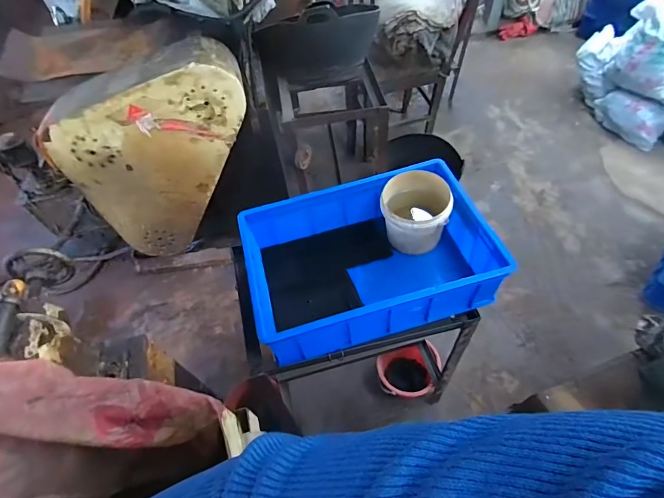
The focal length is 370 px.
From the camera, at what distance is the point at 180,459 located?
643mm

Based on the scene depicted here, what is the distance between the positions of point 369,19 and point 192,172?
820 millimetres

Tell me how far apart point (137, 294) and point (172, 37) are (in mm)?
1172

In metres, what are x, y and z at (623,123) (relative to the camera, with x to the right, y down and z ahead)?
(1.624, -0.699, 2.081)

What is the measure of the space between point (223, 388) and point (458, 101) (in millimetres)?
2055

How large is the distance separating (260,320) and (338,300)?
0.718 feet

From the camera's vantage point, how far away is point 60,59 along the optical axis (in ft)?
3.74

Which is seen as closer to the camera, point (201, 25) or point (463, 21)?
point (201, 25)

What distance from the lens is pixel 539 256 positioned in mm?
1660

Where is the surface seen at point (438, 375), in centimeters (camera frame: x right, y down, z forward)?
(35.0, 41.4, 122.6)

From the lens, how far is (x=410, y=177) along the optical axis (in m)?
0.88

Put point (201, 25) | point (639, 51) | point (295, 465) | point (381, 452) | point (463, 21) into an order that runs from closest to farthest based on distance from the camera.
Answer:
point (381, 452)
point (295, 465)
point (201, 25)
point (463, 21)
point (639, 51)

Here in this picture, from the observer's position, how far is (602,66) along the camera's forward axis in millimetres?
2121

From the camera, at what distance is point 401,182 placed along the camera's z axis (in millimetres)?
884

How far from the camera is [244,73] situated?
117.5 centimetres

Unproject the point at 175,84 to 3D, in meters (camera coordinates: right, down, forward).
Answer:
(-0.422, -0.441, 1.005)

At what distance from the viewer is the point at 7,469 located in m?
0.43

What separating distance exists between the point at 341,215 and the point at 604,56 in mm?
2170

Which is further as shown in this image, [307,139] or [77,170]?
[307,139]

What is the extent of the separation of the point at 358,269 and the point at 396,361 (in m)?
0.67

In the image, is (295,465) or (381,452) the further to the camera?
(295,465)

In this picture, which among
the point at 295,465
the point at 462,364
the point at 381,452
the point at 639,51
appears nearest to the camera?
the point at 381,452

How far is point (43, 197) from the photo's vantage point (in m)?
1.70
